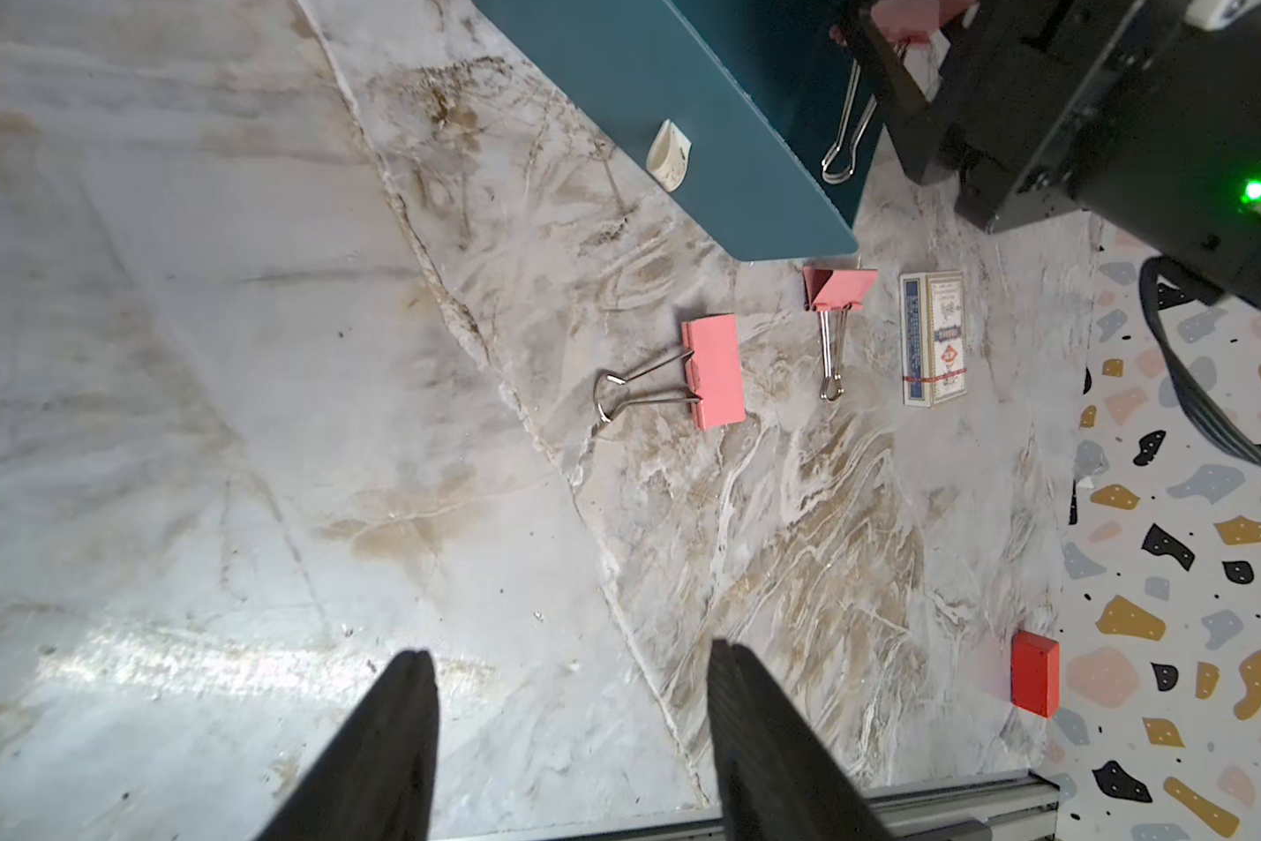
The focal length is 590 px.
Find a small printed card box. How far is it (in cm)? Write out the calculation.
Position in the image: (932, 340)
Edges: (931, 272), (936, 404)
Size in pixels = sqrt((936 - 931)^2 + (404 - 272)^2) = 132 px
Actual size ≈ 8.6 cm
Distance from the camera = focal length * actual size / size in pixels = 590 * 8.6 / 132 = 38.4 cm
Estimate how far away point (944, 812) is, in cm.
46.7
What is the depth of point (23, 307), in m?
0.153
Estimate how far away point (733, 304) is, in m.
0.317
